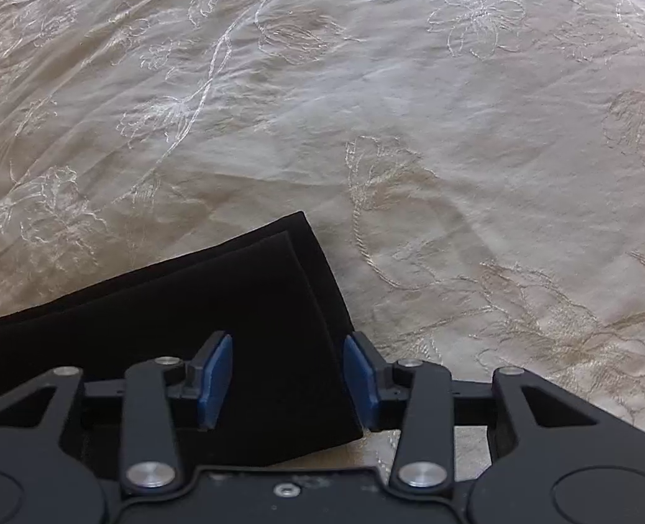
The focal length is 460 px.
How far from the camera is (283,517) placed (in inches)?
2.01

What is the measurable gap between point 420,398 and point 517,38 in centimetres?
25.0

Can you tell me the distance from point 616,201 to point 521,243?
0.182ft

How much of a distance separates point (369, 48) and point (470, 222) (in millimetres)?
137

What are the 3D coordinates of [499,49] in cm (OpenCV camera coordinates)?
(10.9, -12.6, 24.4)

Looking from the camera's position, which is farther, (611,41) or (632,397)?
(611,41)

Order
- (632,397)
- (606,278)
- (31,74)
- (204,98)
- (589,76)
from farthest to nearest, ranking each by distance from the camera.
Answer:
(31,74)
(204,98)
(589,76)
(606,278)
(632,397)

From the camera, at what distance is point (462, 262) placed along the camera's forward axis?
201 millimetres

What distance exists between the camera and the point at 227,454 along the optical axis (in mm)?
159

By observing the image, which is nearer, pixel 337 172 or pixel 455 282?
pixel 455 282

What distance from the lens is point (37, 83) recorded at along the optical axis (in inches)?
12.36

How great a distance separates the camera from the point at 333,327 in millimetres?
188

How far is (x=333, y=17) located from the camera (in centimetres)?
28.7

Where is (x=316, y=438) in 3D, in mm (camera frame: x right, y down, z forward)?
(-1, 64, 158)

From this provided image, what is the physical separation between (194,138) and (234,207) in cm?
5.8

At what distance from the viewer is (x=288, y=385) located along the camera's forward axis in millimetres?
164

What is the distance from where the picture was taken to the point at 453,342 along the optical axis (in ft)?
0.61

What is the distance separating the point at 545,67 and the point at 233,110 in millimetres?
189

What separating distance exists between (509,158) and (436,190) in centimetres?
4.3

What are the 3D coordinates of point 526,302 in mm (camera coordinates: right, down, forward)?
(88, 18, 185)

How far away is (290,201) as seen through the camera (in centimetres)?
23.1

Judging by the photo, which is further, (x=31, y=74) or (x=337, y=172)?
(x=31, y=74)

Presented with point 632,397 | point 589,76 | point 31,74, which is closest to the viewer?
point 632,397
